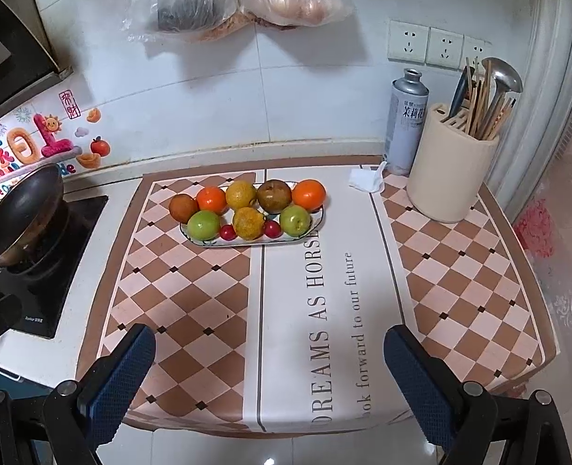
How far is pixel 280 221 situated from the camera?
512 millimetres

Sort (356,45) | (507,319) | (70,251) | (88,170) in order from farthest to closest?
(88,170) → (70,251) → (356,45) → (507,319)

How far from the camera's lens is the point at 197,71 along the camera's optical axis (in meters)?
0.514

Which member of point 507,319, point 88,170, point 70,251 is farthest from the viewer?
point 88,170

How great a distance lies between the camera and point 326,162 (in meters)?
0.680

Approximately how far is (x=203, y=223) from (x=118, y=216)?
27.8cm

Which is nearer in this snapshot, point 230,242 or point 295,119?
point 230,242

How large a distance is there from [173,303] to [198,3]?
0.504 meters

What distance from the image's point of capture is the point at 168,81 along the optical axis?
52.2 cm

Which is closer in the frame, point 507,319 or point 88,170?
point 507,319

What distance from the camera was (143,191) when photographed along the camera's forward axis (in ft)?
2.175

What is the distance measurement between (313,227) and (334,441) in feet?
2.991

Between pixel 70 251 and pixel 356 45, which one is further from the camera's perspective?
pixel 70 251

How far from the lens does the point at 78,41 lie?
39.5 cm

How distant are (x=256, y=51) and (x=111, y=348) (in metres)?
0.620

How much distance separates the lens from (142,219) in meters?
0.599

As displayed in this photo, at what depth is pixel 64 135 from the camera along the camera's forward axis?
1.876 feet

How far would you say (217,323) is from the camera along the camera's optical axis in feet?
1.429

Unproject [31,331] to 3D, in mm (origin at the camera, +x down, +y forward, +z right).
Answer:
(207, 409, -545)

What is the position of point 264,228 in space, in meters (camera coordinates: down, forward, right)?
(-0.007, 0.518, -0.039)

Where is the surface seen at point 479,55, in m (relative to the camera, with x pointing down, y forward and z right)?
(-0.407, 0.454, 0.447)

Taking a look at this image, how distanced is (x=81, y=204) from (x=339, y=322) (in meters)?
0.726

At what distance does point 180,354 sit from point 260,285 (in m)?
0.176
